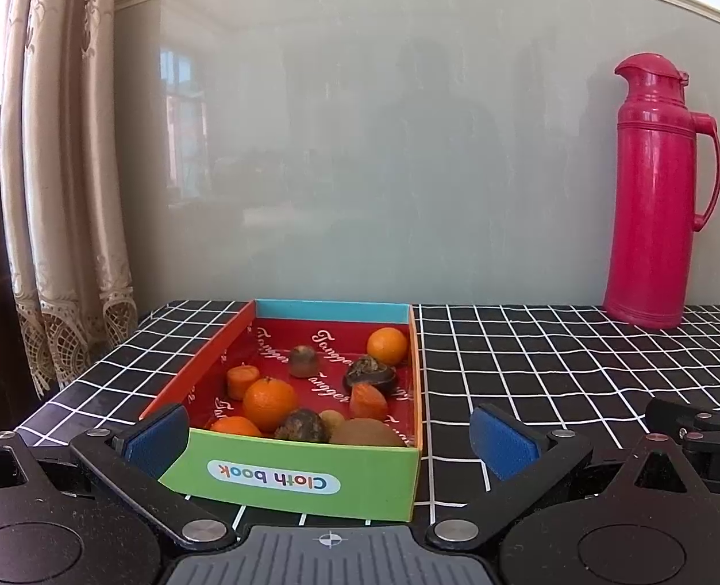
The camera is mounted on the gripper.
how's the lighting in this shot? it's fairly soft indoor light, with a window reflecting off the glossy wall.
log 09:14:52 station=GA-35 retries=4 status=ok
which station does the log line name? the log line names station GA-35.
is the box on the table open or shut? open at the top
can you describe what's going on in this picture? a gripper with blue pads is facing a table with a black and white grid cover. on it there's a colourful shallow box holding orange fruit and some brown and dark round items, with a pink flask off to the right. a beige curtain hangs on the left in front of a shiny grey-green wall.
camera to the point at column 367, row 433 distance pls 9.8 inches
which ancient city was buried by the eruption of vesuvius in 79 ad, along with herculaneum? pompeii was buried in that eruption.
